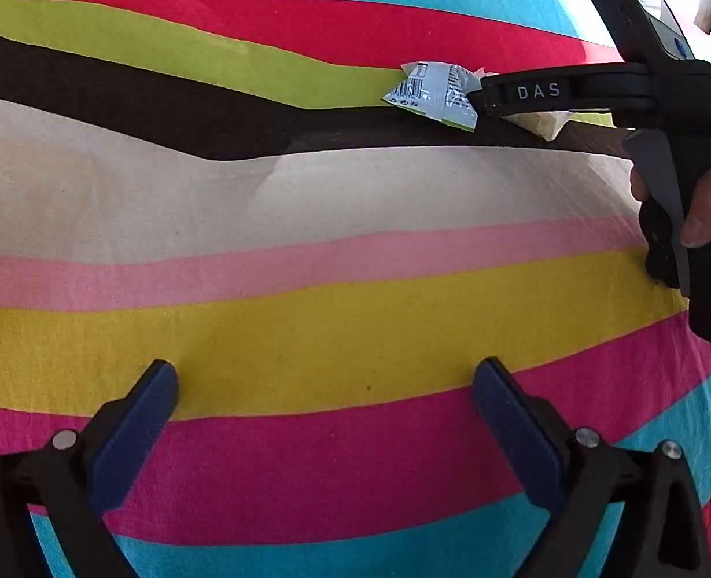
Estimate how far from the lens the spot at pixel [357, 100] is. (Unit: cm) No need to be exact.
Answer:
Roughly 20 cm.
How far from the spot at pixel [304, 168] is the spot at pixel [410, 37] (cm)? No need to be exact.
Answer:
Roughly 15 cm.
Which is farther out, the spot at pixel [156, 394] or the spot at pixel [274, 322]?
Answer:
The spot at pixel [274, 322].
